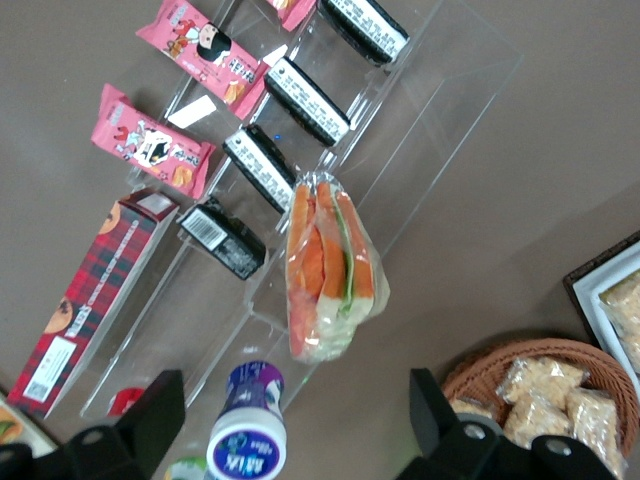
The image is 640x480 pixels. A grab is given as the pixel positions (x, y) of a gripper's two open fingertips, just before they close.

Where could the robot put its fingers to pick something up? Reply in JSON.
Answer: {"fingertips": [[142, 173], [173, 114]]}

